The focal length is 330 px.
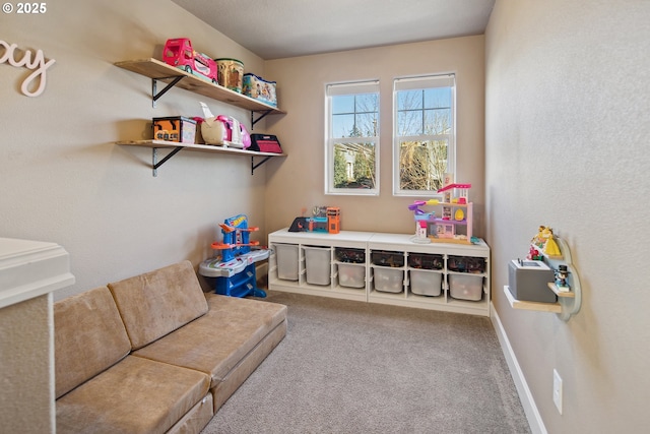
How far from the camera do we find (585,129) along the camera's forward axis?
43.6 inches

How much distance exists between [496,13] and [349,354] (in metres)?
2.90

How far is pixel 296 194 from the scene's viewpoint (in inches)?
159

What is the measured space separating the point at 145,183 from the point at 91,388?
4.61 ft

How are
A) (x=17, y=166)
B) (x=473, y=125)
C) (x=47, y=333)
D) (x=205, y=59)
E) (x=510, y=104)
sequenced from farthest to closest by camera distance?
(x=473, y=125) → (x=205, y=59) → (x=510, y=104) → (x=17, y=166) → (x=47, y=333)

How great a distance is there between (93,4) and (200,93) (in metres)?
0.98

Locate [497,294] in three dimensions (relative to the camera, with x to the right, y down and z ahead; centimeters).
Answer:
(143, 64, 271)

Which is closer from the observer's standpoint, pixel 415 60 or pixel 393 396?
pixel 393 396

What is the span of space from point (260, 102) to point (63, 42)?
170 centimetres

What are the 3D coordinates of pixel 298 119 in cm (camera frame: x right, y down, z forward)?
(-33, -118, 395)

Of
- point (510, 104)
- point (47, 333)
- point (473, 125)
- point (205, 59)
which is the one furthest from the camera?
point (473, 125)

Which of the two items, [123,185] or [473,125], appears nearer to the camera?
[123,185]

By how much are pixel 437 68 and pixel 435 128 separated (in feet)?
2.00

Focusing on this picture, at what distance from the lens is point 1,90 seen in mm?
1609

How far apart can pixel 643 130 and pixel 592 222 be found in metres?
0.35

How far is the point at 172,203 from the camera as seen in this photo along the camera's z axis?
8.84 feet

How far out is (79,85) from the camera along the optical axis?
1.96m

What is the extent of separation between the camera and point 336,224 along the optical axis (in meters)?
3.62

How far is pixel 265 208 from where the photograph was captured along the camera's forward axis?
4168mm

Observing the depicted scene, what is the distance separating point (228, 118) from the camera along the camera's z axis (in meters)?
2.83

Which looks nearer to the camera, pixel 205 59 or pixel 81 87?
pixel 81 87

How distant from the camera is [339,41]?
11.3ft

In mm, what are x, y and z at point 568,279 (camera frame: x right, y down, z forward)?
(902, 230, 1213)
